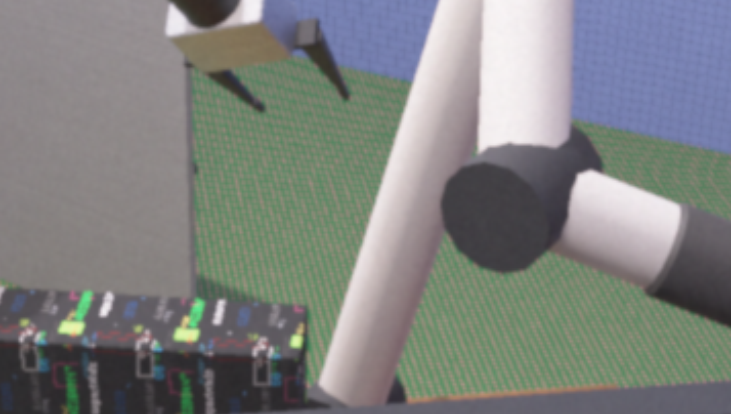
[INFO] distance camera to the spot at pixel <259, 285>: 282 cm
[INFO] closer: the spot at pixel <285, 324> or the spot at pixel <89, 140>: the spot at pixel <285, 324>
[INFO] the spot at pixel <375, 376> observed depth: 107 cm
